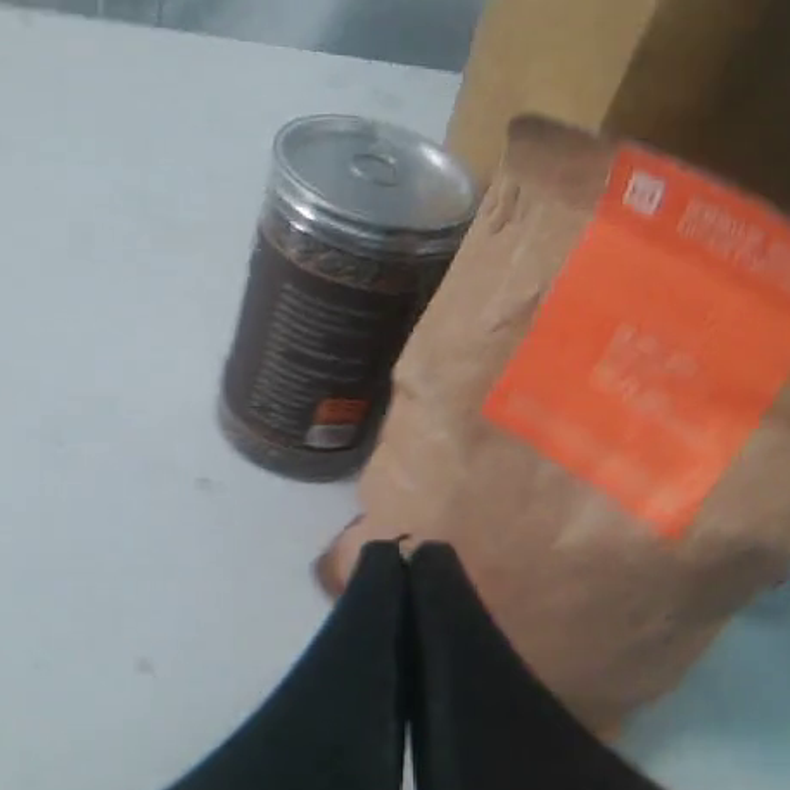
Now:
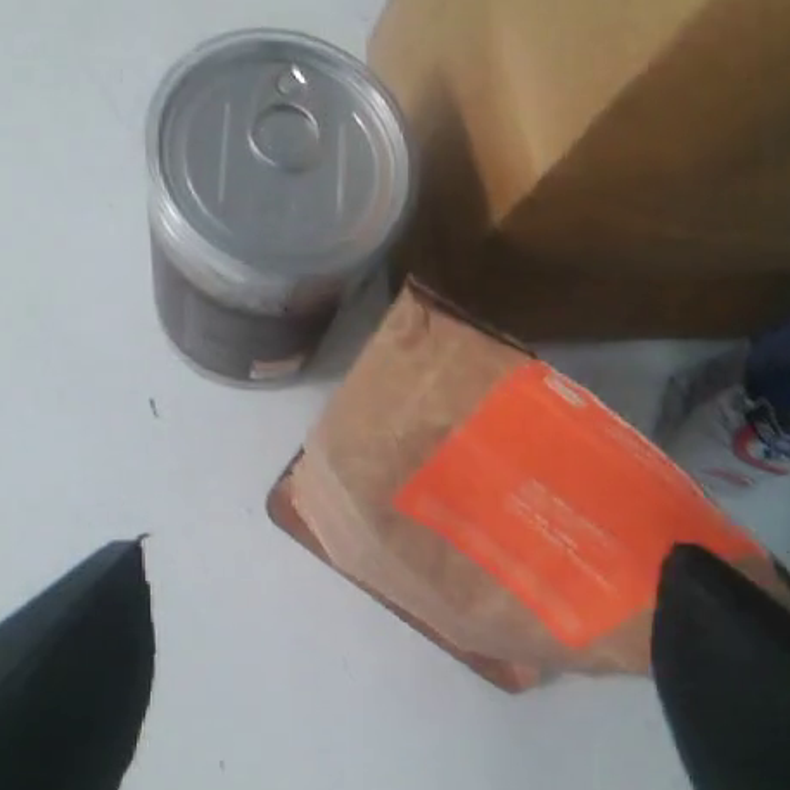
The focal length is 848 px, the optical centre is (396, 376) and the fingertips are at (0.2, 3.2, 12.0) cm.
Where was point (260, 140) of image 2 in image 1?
[359, 167]
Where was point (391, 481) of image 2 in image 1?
[484, 380]
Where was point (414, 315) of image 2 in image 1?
[505, 191]
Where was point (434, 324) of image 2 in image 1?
[523, 193]
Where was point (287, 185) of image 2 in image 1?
[381, 191]
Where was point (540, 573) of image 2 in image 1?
[634, 452]
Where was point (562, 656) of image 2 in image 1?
[659, 556]
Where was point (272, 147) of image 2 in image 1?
[367, 172]
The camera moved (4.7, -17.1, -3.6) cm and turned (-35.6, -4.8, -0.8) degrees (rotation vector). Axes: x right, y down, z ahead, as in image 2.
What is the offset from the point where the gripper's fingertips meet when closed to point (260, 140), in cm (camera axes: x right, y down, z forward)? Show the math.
Same point in image 1: (359, 167)
Lens distortion: small
With the camera's turn undone = (359, 167) rotated by (35.6, 4.8, 0.8) degrees = (442, -615)
Shift in y = -615 - 140 = -755 px
Pixels from centre = -615 - 376 = -991 px
Depth = (focal length · move down - pixels from centre · move ahead) / shift = (848 · (-17.1) - (-991) · (-3.6)) / (-755) = (-14500.8 - 3567.6) / (-755) = -18068.4 / (-755) = 23.9 cm
Right of the camera = (x - centre x) · depth / focal length = (260 - 396) · 23.9 / 848 = -3.8 cm
Down from the camera = (y - centre y) · depth / focal length = (140 - 376) · 23.9 / 848 = -6.7 cm
Offset = (right, down, depth) - fingertips = (-3.8, -6.7, 23.9) - (0.2, 3.2, 12.0) = (-4.0, -9.9, 11.9) cm
Between the fingers? no
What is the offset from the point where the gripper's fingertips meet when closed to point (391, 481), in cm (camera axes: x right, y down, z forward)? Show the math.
Same point in image 1: (484, 380)
Lens distortion: small
With the camera's turn undone = (484, 380) rotated by (35.6, 4.8, 0.8) degrees = (592, -228)
Shift in y = -228 - 481 = -709 px
Pixels from centre = -228 - 376 = -604 px
Depth = (focal length · move down - pixels from centre · move ahead) / shift = (848 · (-17.1) - (-604) · (-3.6)) / (-709) = (-14500.8 - 2174.4) / (-709) = -16675.2 / (-709) = 23.5 cm
Right of the camera = (x - centre x) · depth / focal length = (391 - 396) · 23.5 / 848 = -0.1 cm
Down from the camera = (y - centre y) · depth / focal length = (481 - 376) · 23.5 / 848 = 2.9 cm
Offset = (right, down, depth) - fingertips = (-0.1, 2.9, 23.5) - (0.2, 3.2, 12.0) = (-0.3, -0.3, 11.5) cm
Between the fingers? no
